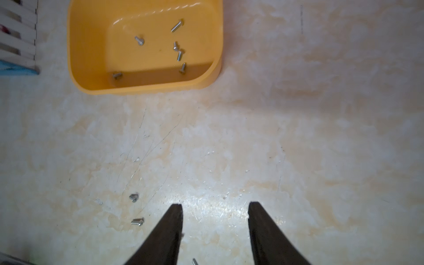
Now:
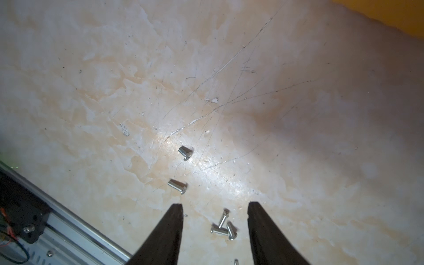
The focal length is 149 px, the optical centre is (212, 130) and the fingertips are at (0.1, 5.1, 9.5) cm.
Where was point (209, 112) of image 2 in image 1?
[137, 167]
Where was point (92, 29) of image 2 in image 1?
[70, 155]
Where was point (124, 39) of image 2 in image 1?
[86, 152]
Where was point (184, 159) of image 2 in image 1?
[135, 202]
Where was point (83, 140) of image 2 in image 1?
[79, 221]
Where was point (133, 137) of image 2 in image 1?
[105, 203]
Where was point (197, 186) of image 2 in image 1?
[148, 216]
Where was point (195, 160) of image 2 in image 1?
[141, 199]
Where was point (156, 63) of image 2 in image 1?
[104, 155]
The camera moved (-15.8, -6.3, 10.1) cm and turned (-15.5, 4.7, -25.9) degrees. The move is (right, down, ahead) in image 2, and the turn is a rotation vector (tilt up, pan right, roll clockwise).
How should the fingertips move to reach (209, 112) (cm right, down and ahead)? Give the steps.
Same point in image 1: (137, 167)
Lens distortion: small
Without the rotation = (137, 167) rotated by (15.5, -4.7, 25.9) degrees = (121, 87)
Shift in x = 121 - 209 = -88 px
Pixels from centre = 121 - 212 = -91 px
Depth = (focal length * move right - pixels from centre * move ahead) / shift = (149 * (-15.8) - (-91) * 10.1) / (-88) = (-2354.2 - (-919.1)) / (-88) = -1435.1 / (-88) = 16.3 cm
Right of the camera = (x - centre x) * depth / focal length = (209 - 212) * 16.3 / 149 = -0.3 cm
Down from the camera = (y - centre y) * depth / focal length = (112 - 130) * 16.3 / 149 = -2.0 cm
From the fingertips = (right, down, depth) - fingertips = (-0.3, -2.0, 16.3) - (0.1, 5.1, 9.5) = (-0.4, -7.1, 6.8) cm
Would closing now pinch that exact spot? no
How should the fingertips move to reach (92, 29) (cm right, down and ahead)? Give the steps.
Same point in image 1: (70, 155)
Lens distortion: small
Without the rotation = (70, 155) rotated by (15.5, -4.7, 25.9) degrees = (50, 39)
Shift in x = 50 - 92 = -42 px
Pixels from centre = 50 - 212 = -162 px
Depth = (focal length * move right - pixels from centre * move ahead) / shift = (149 * (-15.8) - (-162) * 10.1) / (-42) = (-2354.2 - (-1636.2)) / (-42) = -718 / (-42) = 17.1 cm
Right of the camera ≈ -14.0 cm
Down from the camera ≈ -10.8 cm
From the fingertips = (right, down, depth) - fingertips = (-14.0, -10.8, 17.1) - (0.1, 5.1, 9.5) = (-14.1, -15.9, 7.6) cm
Would closing now pinch that exact spot? no
